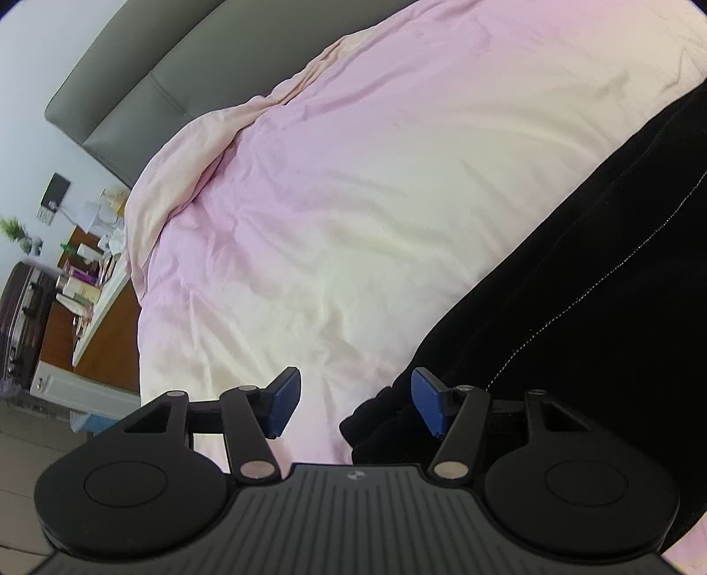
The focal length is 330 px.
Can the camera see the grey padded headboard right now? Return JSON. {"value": true}
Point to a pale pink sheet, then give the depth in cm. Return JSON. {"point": [332, 199], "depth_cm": 34.8}
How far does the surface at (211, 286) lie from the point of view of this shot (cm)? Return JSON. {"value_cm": 39.7}
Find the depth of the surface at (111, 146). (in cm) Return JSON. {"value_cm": 68.9}
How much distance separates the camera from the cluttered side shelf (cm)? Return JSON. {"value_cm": 91.3}
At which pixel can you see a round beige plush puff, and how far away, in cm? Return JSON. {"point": null, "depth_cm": null}
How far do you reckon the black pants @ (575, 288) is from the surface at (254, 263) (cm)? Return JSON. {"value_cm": 33.1}
